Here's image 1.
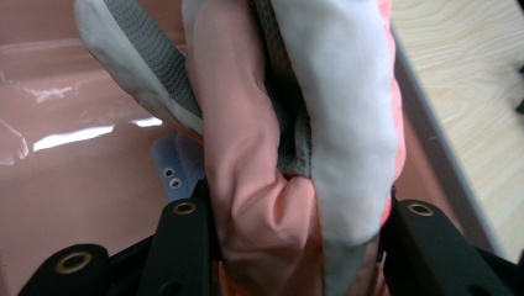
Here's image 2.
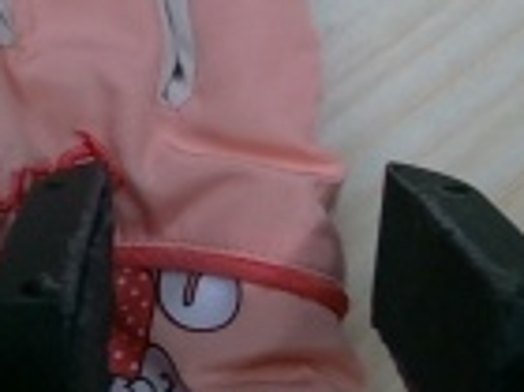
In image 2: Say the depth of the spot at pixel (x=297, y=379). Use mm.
88 mm.
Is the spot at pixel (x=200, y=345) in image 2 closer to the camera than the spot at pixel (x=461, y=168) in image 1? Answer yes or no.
Yes.
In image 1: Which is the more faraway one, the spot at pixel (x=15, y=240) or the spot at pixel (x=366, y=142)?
The spot at pixel (x=15, y=240).
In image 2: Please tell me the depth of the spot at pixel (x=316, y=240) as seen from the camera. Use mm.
95 mm.
